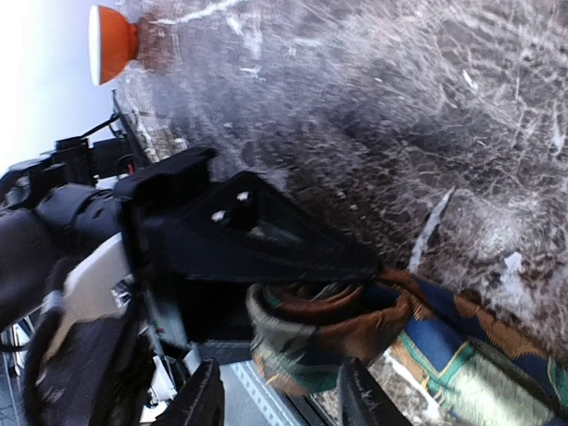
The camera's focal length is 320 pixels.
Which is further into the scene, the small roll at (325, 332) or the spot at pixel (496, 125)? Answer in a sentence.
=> Comparing the small roll at (325, 332) with the spot at pixel (496, 125), the object at greater depth is the small roll at (325, 332).
